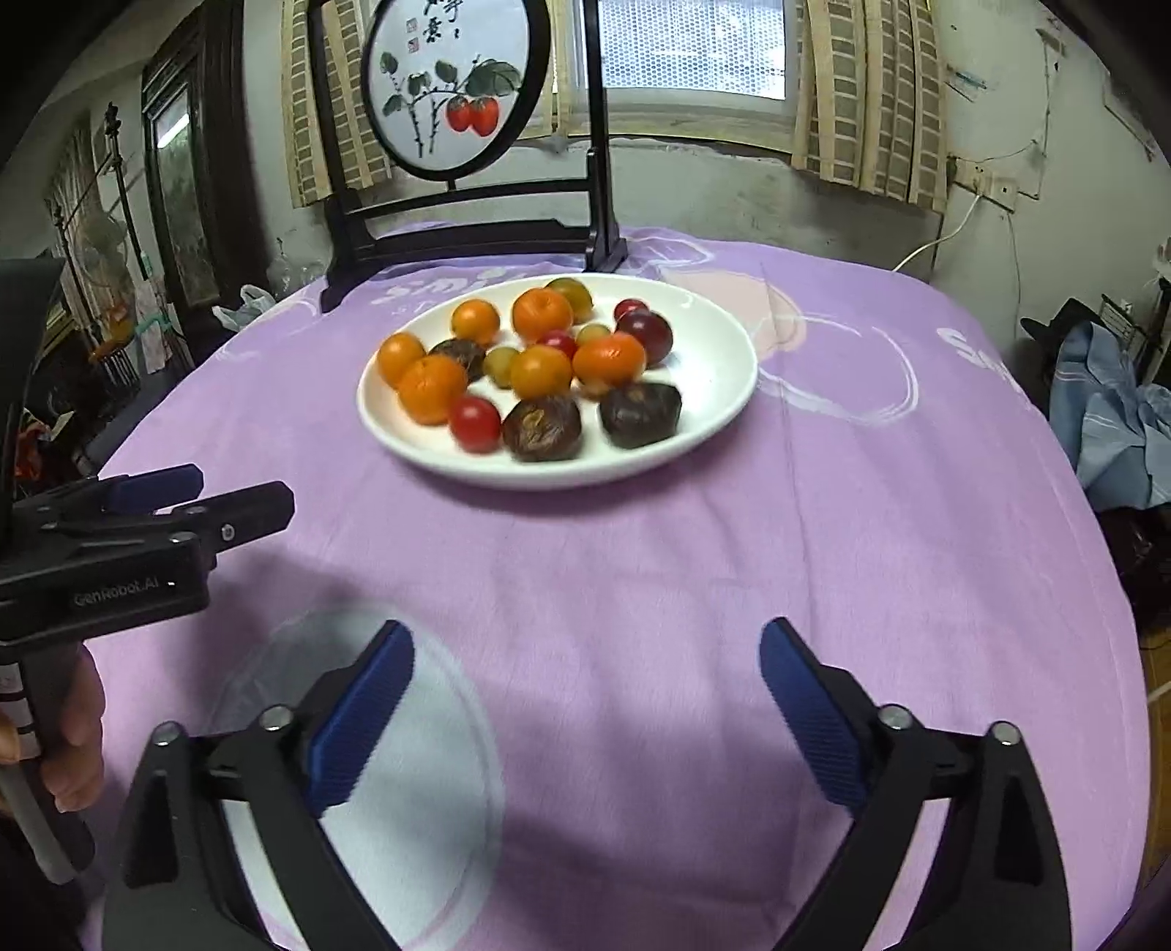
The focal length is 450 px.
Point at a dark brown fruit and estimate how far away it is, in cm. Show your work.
Position in the image: (542, 431)
Edges: (502, 431), (581, 426)
Size in the image = √((581 − 502)² + (431 − 426)²) = 79 px
Real size ≈ 4.0 cm
Depth = focal length × real size ÷ size in the image = 450 × 4.0 ÷ 79 = 22.8 cm
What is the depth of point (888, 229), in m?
0.719
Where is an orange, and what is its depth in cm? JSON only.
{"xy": [432, 384], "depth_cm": 24.4}
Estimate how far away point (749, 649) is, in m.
0.165
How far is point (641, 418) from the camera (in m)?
0.223
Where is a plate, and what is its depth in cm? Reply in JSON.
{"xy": [709, 364], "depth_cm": 28.5}
